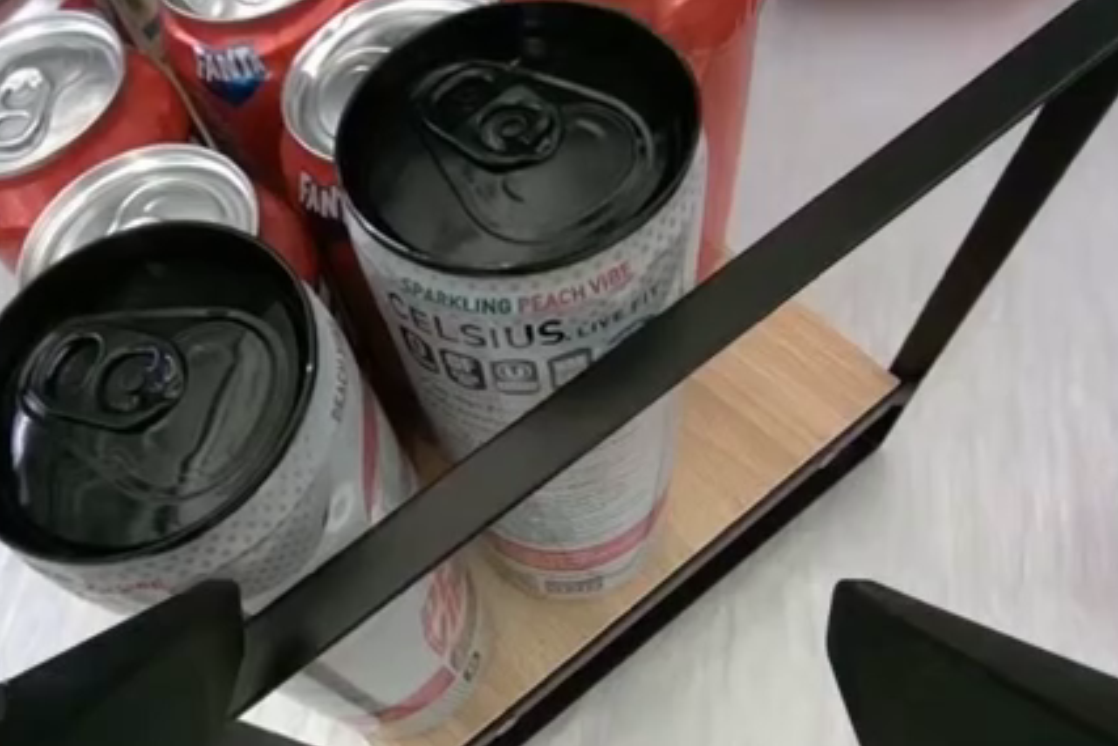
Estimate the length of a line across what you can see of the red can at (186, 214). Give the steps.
True size ≈ 5.5 cm
Edges: (44, 212), (298, 216)
Size in pixels = sqrt((298 - 44)^2 + (216 - 212)^2) = 254 px
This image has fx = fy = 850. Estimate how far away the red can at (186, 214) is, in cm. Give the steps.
Depth = focal length * true size / size in pixels = 850 * 5.5 / 254 = 18.4 cm
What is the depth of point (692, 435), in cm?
26.4
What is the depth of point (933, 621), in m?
0.090
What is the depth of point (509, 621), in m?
0.247
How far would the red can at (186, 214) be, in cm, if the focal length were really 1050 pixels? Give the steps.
Depth = focal length * true size / size in pixels = 1050 * 5.5 / 254 = 22.7 cm
